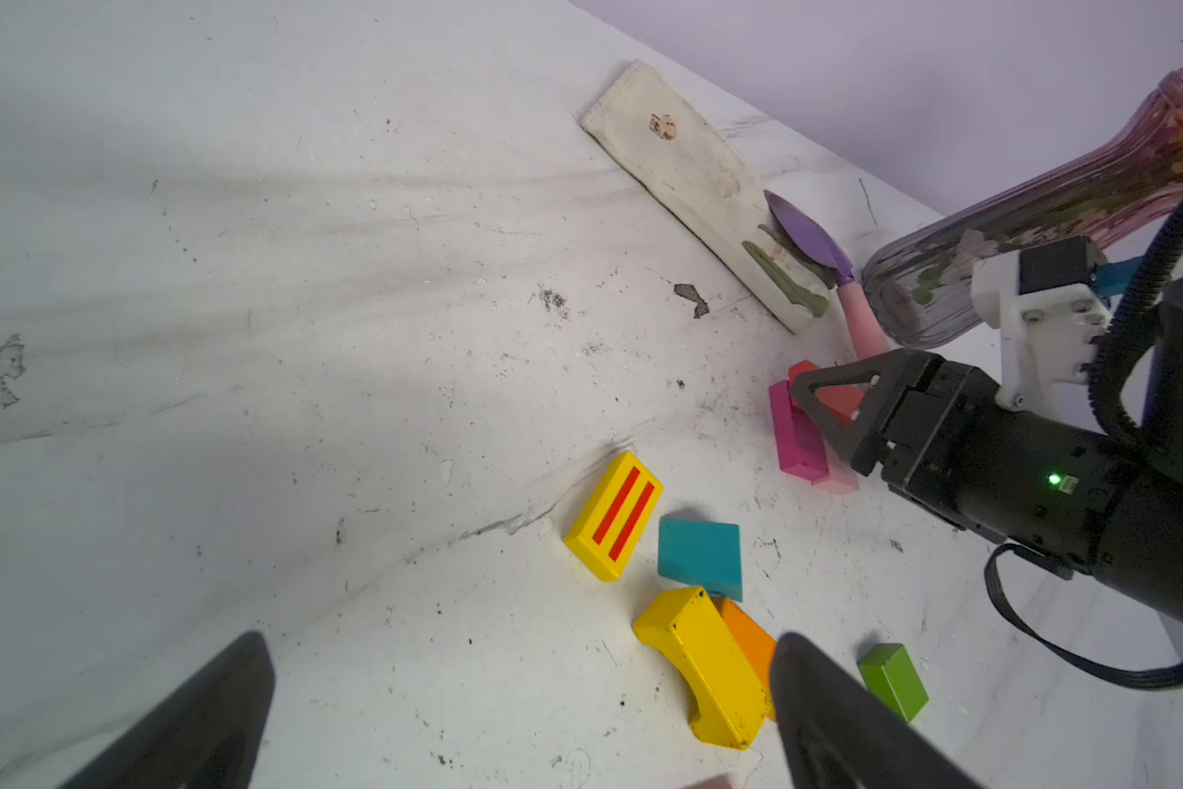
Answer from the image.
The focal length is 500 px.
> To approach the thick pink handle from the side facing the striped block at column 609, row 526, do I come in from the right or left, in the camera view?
left
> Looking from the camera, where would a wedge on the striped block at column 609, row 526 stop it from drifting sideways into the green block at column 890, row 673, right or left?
right
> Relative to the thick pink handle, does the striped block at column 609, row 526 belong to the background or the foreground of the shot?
the foreground
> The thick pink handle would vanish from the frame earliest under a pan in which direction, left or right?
left
